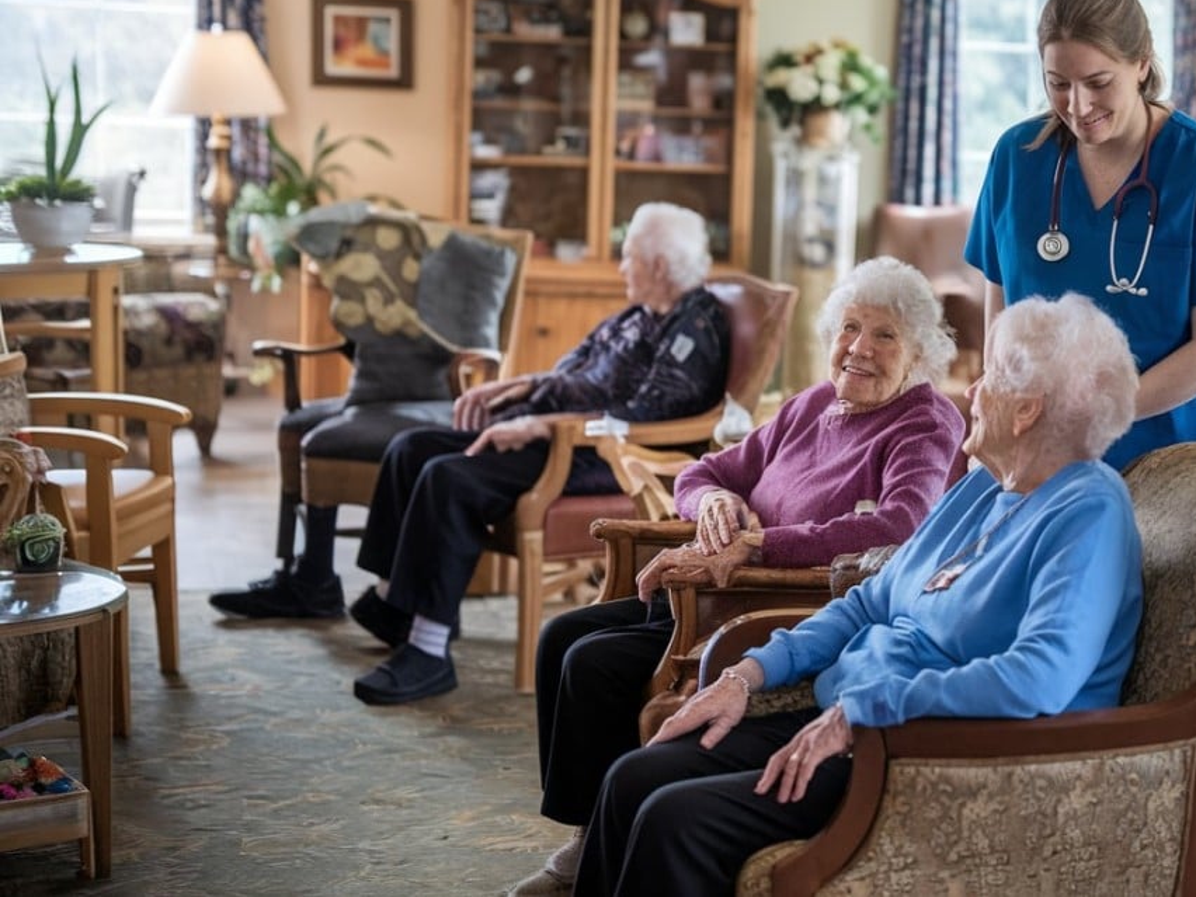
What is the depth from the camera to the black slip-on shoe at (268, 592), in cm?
469.1
